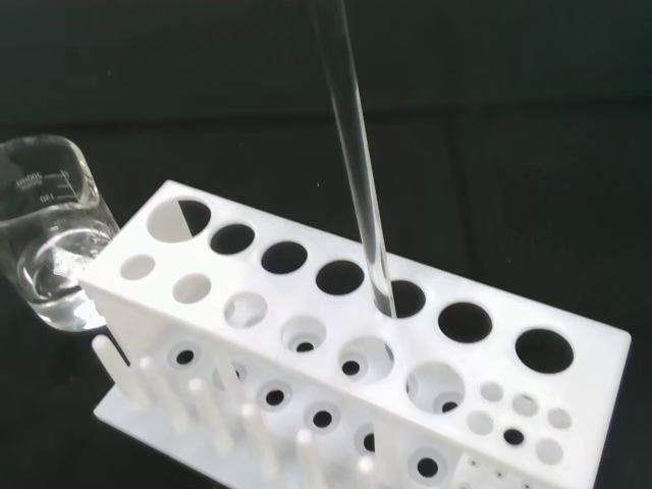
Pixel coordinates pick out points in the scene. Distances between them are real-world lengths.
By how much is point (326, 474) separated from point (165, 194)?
0.520 ft

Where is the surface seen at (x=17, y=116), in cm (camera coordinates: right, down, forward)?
(-25.4, -10.6, 51.4)

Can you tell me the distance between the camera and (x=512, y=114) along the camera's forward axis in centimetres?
46.9

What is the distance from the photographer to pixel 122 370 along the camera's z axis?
0.301m

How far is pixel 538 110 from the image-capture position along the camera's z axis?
18.47 inches

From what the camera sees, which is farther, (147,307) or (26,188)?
(26,188)

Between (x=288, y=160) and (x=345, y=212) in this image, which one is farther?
(x=288, y=160)

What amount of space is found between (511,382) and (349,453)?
0.105 m

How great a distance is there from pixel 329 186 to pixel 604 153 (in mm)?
191

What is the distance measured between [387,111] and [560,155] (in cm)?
13.1

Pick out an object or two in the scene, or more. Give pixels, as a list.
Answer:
- glass rod (351, 154)

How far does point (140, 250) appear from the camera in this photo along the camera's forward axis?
291 millimetres

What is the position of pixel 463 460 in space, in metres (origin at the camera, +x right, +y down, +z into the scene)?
(0.061, 0.098, 0.284)

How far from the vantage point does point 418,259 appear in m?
0.387

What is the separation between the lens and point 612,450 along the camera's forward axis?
0.303 meters

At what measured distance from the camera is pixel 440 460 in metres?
0.299

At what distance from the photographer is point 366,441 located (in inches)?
12.27

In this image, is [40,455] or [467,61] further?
[467,61]
